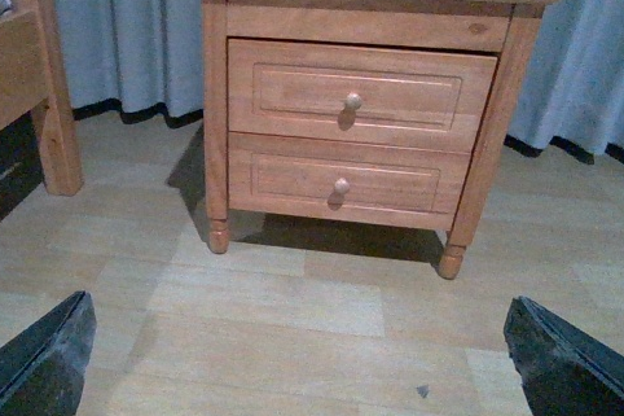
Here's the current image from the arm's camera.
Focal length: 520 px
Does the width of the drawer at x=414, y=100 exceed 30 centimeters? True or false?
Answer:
false
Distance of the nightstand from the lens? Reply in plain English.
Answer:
That's 72.9 centimeters.
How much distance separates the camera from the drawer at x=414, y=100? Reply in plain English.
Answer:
The camera is 73.3 centimeters from the drawer at x=414, y=100.
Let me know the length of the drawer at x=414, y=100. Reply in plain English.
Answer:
Maybe 36.6 centimeters.
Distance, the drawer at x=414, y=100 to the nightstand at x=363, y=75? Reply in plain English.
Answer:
I'd say 8.2 centimeters.
